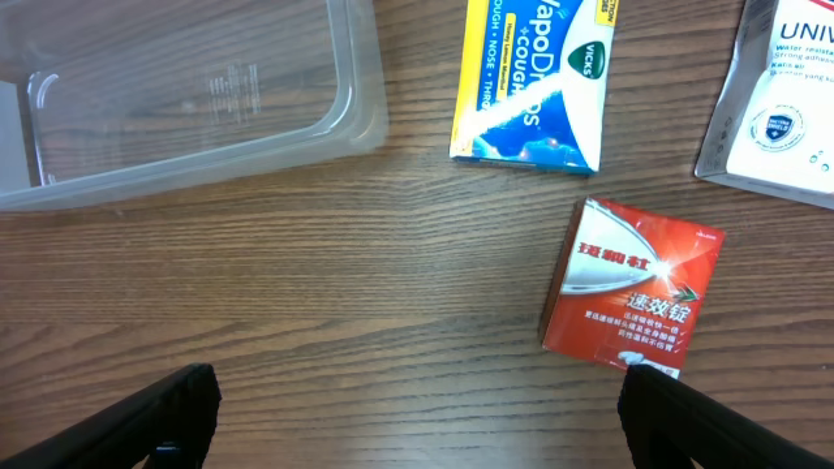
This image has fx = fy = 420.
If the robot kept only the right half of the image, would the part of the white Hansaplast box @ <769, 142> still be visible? yes
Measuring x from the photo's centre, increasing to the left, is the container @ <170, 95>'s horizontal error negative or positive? positive
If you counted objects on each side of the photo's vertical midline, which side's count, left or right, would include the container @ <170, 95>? left
